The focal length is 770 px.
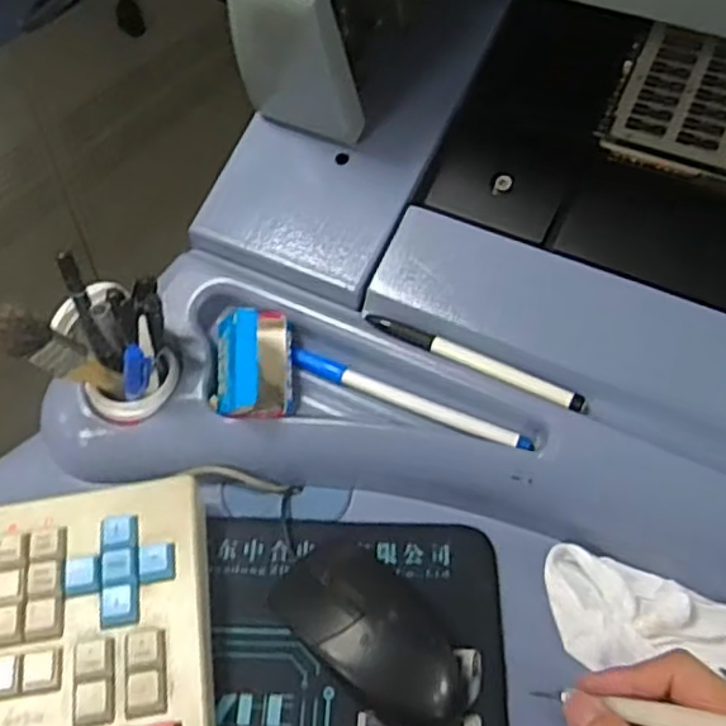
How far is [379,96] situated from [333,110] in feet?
0.17

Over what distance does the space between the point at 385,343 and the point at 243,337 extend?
0.09m

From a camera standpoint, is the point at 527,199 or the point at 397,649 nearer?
the point at 397,649

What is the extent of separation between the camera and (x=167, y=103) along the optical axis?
1024mm

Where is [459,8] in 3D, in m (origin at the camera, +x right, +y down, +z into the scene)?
(0.063, -0.234, 0.504)

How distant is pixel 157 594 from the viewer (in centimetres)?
39.7

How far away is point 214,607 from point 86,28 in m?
0.73

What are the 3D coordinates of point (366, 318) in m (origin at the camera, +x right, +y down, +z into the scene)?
(0.002, -0.027, 0.460)

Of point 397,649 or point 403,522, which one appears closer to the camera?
point 397,649

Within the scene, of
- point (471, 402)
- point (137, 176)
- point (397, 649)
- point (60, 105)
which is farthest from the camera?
point (137, 176)

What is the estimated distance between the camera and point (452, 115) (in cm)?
48.7

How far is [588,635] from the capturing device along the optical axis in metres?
0.41

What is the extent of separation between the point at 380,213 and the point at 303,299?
7.1cm

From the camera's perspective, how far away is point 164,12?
0.95m

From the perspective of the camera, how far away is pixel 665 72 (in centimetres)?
46.2

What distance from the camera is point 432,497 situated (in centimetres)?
45.6

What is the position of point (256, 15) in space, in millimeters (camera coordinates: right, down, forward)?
(-56, -184, 404)

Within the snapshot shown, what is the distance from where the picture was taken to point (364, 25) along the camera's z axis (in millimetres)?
476

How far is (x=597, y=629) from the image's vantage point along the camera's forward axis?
405mm

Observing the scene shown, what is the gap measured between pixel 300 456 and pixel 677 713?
238 millimetres

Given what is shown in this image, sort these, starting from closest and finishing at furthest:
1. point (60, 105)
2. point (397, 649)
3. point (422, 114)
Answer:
1. point (397, 649)
2. point (422, 114)
3. point (60, 105)

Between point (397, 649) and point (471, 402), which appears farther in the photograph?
point (471, 402)

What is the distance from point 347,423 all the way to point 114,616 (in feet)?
0.54
